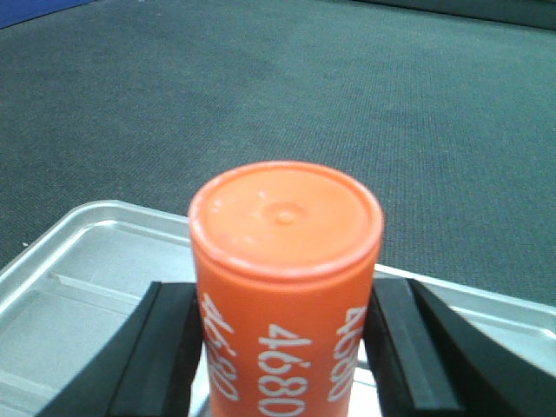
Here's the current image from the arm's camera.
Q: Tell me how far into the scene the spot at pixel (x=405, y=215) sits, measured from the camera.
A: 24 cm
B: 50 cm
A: A
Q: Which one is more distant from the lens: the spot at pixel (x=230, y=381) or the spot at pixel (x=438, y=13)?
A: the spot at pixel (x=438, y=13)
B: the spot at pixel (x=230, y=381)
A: A
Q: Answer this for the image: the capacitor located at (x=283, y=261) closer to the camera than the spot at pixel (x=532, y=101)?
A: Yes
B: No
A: A
